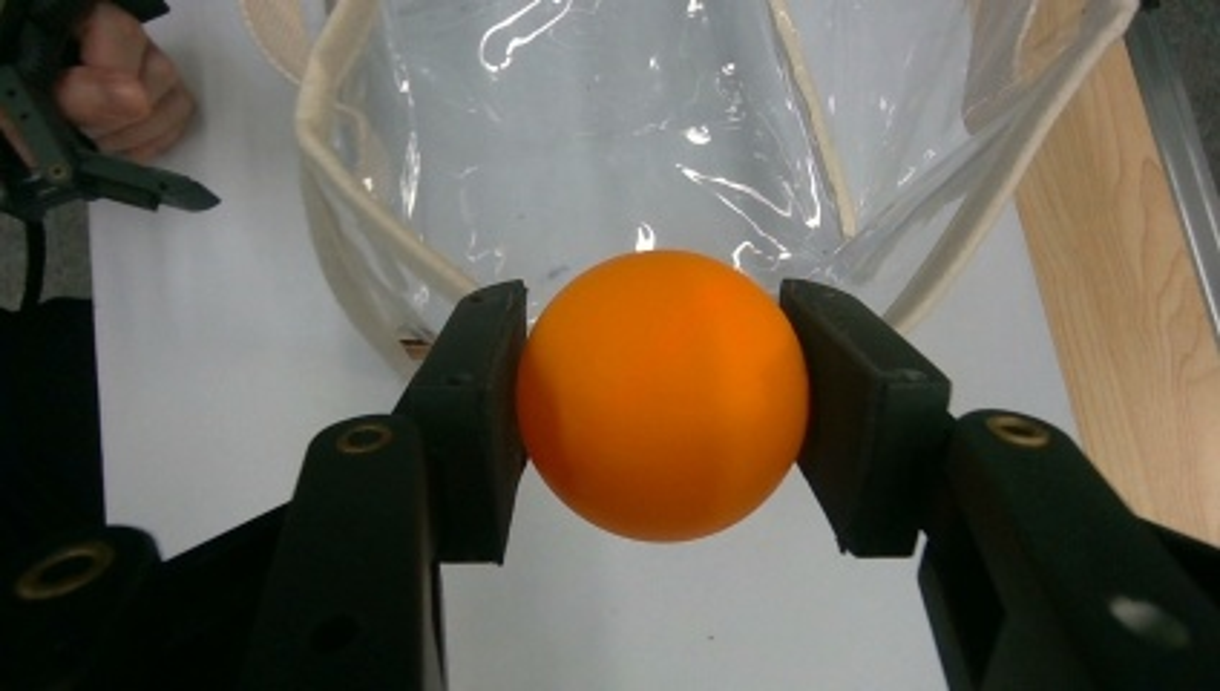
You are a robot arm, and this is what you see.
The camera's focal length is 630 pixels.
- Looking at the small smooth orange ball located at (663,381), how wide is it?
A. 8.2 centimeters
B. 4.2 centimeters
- B. 4.2 centimeters
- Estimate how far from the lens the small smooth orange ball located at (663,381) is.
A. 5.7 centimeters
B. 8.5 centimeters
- B. 8.5 centimeters
